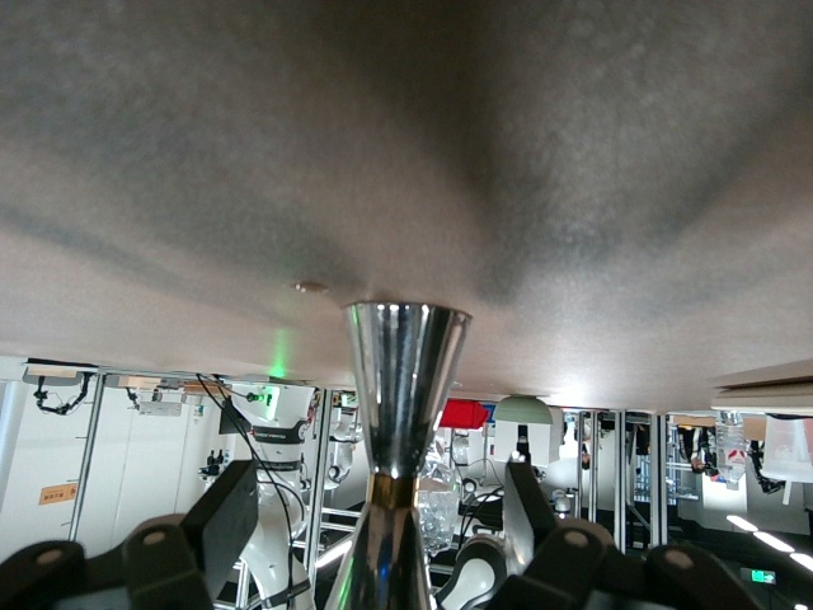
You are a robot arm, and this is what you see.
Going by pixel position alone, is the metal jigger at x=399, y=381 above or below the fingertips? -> above
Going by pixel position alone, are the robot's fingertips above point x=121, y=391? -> no
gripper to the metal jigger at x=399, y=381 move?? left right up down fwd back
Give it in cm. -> right by 0.7, up by 4.3 and back by 1.8
